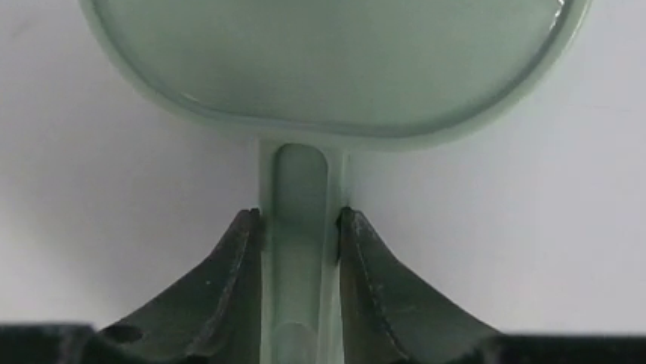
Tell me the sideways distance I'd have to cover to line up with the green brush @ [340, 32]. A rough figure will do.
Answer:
9 millimeters right
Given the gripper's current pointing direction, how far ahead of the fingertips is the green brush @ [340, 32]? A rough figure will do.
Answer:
9 millimeters
